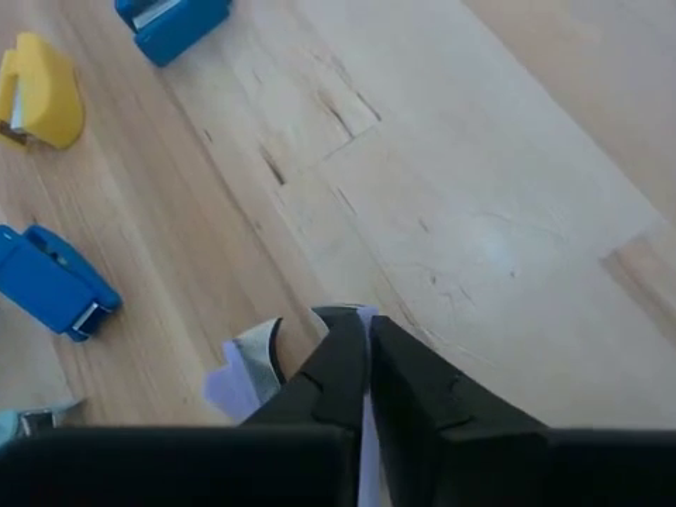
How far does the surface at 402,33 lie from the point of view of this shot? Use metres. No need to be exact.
About 0.15 metres from the camera.
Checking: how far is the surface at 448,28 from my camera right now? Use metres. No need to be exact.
Somewhere near 0.15 metres.
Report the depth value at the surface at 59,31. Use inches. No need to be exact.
Close to 7 inches.
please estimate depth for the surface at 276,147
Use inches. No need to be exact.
I'd say 6 inches.
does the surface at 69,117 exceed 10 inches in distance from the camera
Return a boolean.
false
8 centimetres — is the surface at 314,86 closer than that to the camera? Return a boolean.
false
